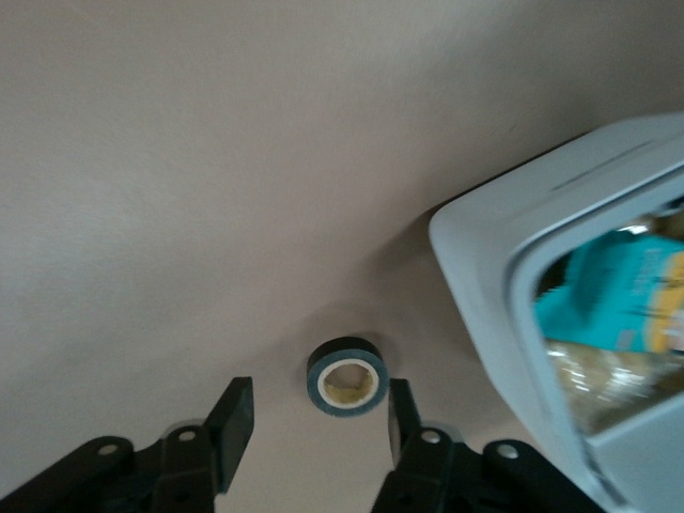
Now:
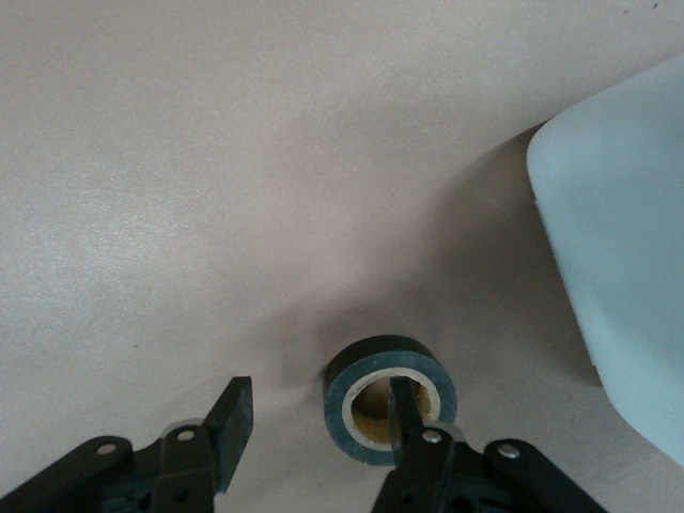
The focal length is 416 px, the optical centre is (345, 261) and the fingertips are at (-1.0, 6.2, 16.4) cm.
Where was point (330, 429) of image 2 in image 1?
[310, 396]
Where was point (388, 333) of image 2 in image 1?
[345, 335]
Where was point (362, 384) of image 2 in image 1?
[330, 368]
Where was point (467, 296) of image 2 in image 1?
[395, 310]
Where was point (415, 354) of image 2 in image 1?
[362, 351]
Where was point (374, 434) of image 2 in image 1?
[339, 398]
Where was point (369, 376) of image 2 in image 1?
[333, 364]
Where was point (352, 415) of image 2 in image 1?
[324, 387]
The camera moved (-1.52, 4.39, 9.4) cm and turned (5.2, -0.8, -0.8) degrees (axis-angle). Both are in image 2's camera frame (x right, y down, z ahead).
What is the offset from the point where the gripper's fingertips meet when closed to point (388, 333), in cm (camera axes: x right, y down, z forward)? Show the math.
In image 1: (345, 335)
Lens distortion: small
Without the rotation = (345, 335) rotated by (-5.2, 0.8, 0.8) degrees = (350, 375)
Disparity in y = 375 - 333 = 42 px
Pixels from centre = 375 - 261 = 114 px
Depth = (focal length * move down - pixels from centre * move ahead) / disparity = (416 * 4.39 - 114 * 9.4) / 42 = (1826.24 - 1071.6) / 42 = 754.64 / 42 = 18.0 cm
Right of the camera = (x - centre x) * depth / focal length = (388 - 345) * 18.0 / 416 = 1.9 cm
Down from the camera = (y - centre y) * depth / focal length = (333 - 261) * 18.0 / 416 = 3.1 cm
From the fingertips = (right, down, depth) - fingertips = (1.9, 3.1, 18.0) - (-1.0, 6.2, 16.4) = (2.9, -3.1, 1.6) cm
Between the fingers? no
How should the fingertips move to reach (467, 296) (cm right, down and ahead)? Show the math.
In image 1: (395, 310)
Lens distortion: small
Without the rotation = (395, 310) rotated by (-5.2, 0.8, 0.8) degrees = (401, 350)
Disparity in x = 401 - 467 = -66 px
Pixels from centre = 401 - 345 = 56 px
Depth = (focal length * move right - pixels from centre * move ahead) / disparity = (416 * (-1.52) - 56 * 9.4) / (-66) = (-632.32 - 526.4) / (-66) = -1158.72 / (-66) = 17.6 cm
Right of the camera = (x - centre x) * depth / focal length = (467 - 345) * 17.6 / 416 = 5.2 cm
Down from the camera = (y - centre y) * depth / focal length = (296 - 261) * 17.6 / 416 = 1.5 cm
From the fingertips = (right, down, depth) - fingertips = (5.2, 1.5, 17.6) - (-1.0, 6.2, 16.4) = (6.2, -4.7, 1.2) cm
Between the fingers? no
